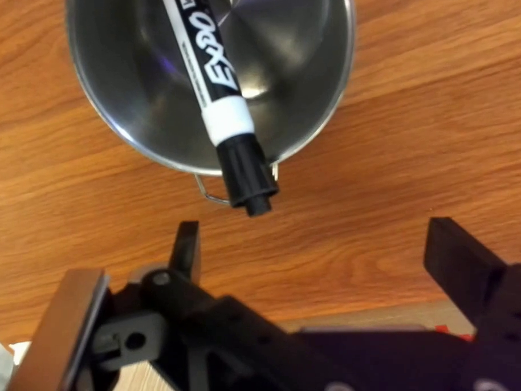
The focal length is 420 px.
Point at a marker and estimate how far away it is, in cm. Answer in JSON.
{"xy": [248, 178], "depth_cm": 14.2}
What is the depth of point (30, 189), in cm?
28.7
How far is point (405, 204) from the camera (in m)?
0.253
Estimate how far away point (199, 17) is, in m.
0.153
